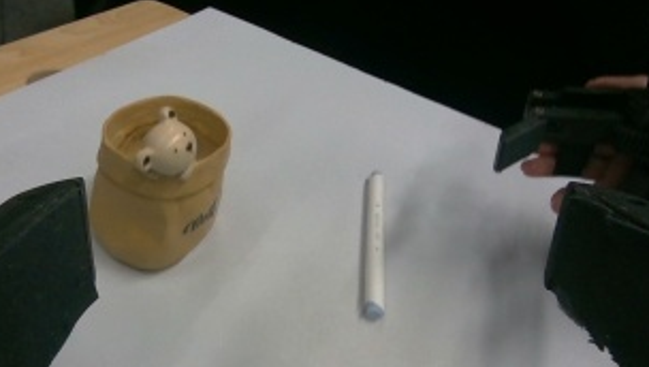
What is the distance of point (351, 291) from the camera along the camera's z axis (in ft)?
1.02

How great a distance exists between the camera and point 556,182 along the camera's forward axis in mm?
498

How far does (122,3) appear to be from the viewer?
1.40m

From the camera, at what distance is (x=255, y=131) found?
41.8 centimetres

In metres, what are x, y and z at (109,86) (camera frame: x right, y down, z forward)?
(-0.197, -0.089, 0.406)

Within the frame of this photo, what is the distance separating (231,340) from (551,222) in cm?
32.1

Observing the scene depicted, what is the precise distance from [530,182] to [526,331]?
0.20m

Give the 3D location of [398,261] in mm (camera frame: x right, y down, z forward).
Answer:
(52, 57, 346)

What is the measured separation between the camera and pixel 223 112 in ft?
1.40

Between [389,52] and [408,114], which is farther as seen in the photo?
[389,52]

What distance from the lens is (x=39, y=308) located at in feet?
0.22

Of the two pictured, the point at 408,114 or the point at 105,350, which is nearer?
the point at 105,350

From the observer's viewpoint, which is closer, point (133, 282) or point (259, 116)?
point (133, 282)

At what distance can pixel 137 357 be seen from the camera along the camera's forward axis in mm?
234

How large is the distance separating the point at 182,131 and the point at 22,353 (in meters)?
0.17

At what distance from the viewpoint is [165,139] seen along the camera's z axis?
21.7 centimetres

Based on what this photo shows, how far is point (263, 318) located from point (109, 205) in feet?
0.36

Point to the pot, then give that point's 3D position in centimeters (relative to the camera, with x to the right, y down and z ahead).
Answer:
[156, 184], at (-8.8, 0.1, 23.4)
